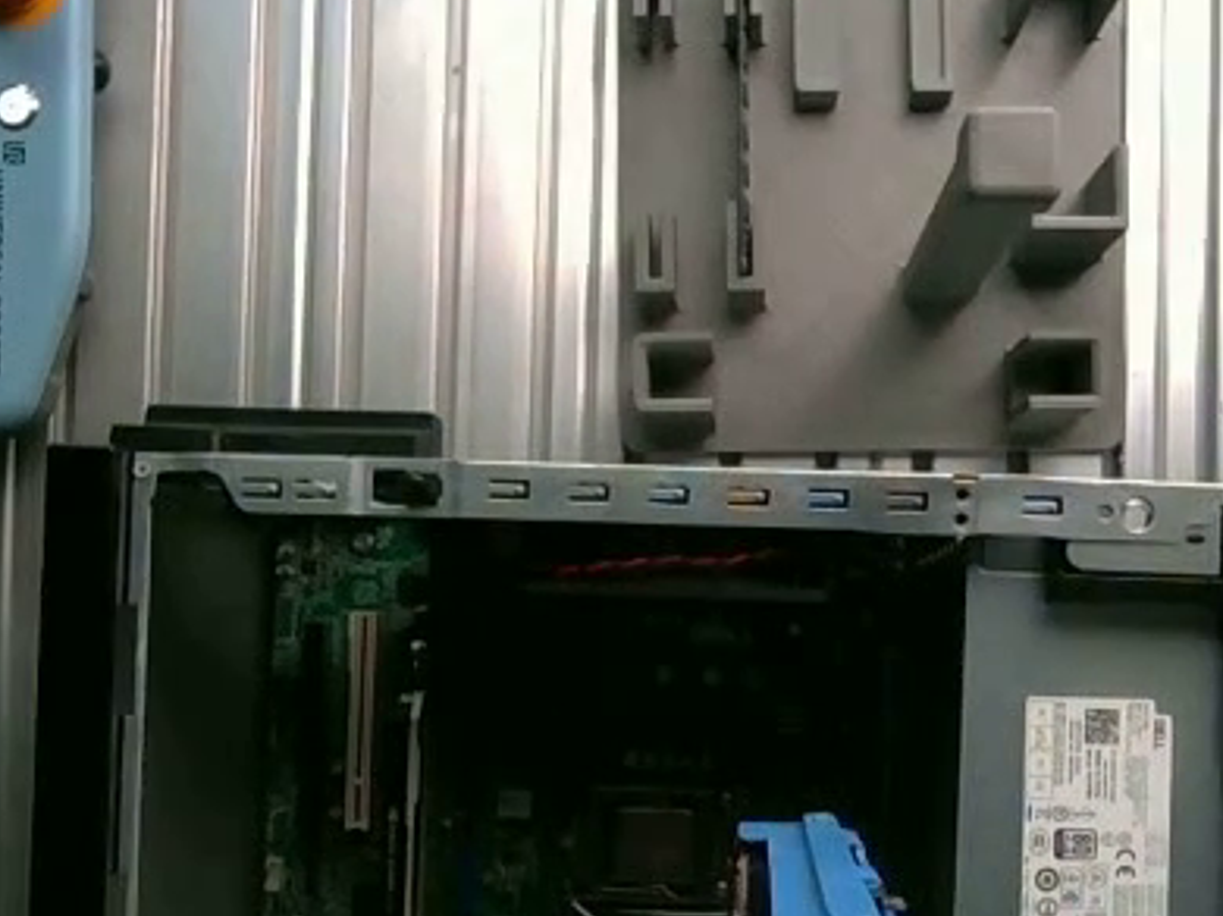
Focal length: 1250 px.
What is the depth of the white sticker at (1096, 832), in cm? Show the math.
Real size ≈ 4.2 cm
Edges: (1025, 831), (1169, 834)
Size in the image = √((1169 − 1025)² + (834 − 831)²) = 144 px
Distance = focal length × real size / size in the image = 1250 × 4.2 / 144 = 36.5 cm
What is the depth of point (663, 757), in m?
0.494
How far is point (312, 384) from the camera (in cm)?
51.2
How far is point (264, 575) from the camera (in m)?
0.491
